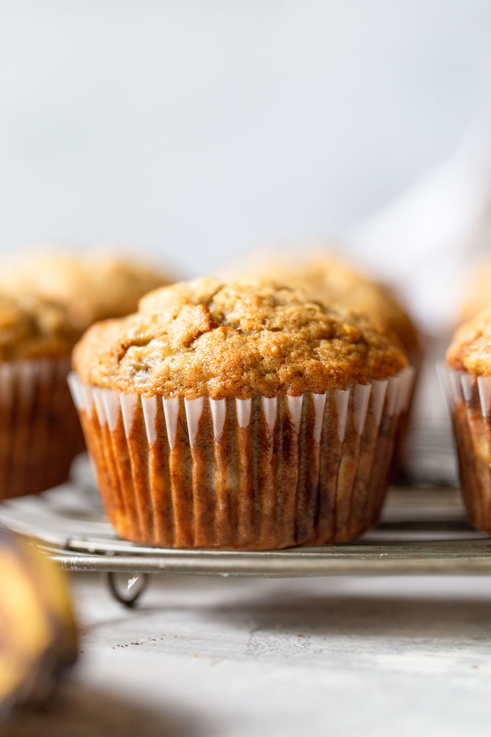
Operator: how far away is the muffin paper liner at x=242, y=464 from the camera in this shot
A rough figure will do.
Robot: roughly 25 cm
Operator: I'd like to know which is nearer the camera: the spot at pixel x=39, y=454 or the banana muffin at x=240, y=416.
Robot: the banana muffin at x=240, y=416
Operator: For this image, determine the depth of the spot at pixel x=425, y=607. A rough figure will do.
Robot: roughly 26 cm
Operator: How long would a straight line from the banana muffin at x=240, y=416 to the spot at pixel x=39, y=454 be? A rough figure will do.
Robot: roughly 9 cm
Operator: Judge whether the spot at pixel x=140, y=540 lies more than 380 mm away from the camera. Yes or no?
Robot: no
